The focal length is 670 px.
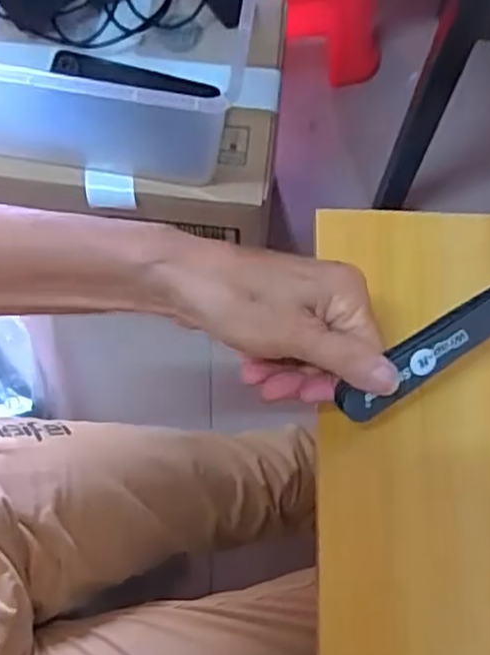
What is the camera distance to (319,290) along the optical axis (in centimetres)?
30.3

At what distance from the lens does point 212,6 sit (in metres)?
0.722

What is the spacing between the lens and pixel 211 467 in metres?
0.567

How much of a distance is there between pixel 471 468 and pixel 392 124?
72.3 centimetres

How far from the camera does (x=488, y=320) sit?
0.319 meters

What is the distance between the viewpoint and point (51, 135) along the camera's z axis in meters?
0.622

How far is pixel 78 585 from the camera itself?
48.0 cm

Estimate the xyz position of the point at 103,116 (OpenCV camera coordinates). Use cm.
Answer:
(-11.6, -16.8, 61.0)

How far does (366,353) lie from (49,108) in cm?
41.0

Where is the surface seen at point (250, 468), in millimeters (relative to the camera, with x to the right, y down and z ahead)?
(6, 127, 580)

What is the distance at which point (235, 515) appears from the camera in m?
0.570

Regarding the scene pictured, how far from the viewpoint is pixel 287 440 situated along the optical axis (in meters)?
0.646

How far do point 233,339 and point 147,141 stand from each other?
374 mm

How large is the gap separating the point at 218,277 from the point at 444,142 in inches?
33.17

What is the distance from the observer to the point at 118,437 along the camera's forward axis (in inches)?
21.23

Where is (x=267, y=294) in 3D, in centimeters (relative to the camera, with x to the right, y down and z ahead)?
(1.0, -1.1, 29.9)

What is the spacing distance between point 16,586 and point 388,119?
0.798m
